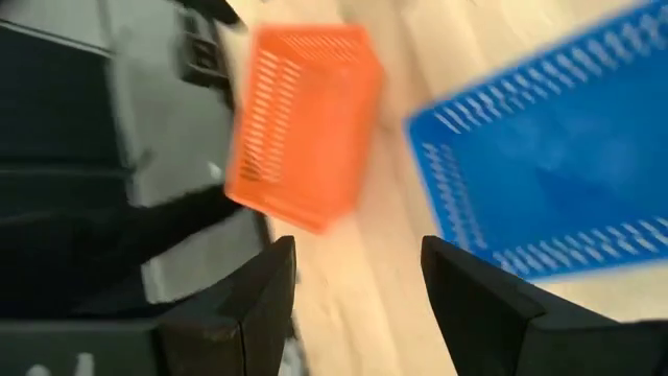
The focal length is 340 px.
Which way along the image's horizontal axis does the orange basket located at <303, 132> need to go to meet the blue basket located at <541, 146>? Reply with left or right.
Answer:
right
In camera depth, does carrying the blue basket located at <541, 146> to the orange basket located at <303, 132> take it farther from the lens or closer to the lens?
Answer:
farther
